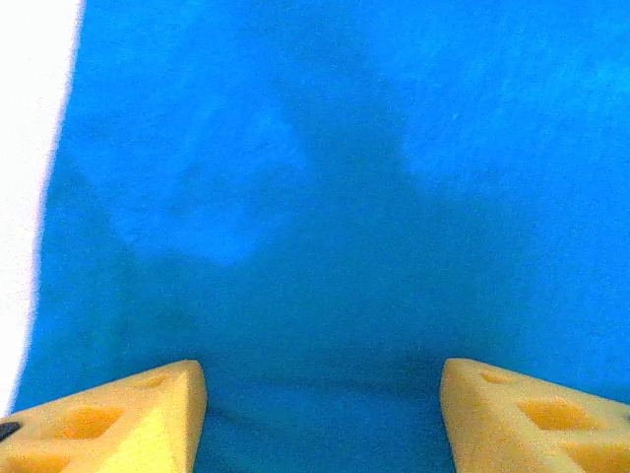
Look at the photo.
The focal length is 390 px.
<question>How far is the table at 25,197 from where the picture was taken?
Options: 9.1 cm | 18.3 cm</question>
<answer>9.1 cm</answer>
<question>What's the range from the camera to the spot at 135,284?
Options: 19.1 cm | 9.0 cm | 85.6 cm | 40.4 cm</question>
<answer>9.0 cm</answer>
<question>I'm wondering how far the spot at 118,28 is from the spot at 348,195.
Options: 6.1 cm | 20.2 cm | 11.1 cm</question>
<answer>6.1 cm</answer>
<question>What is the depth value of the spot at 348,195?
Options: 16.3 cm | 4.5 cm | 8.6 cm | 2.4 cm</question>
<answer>8.6 cm</answer>
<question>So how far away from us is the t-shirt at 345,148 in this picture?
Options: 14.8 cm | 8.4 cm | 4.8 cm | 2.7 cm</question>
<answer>8.4 cm</answer>
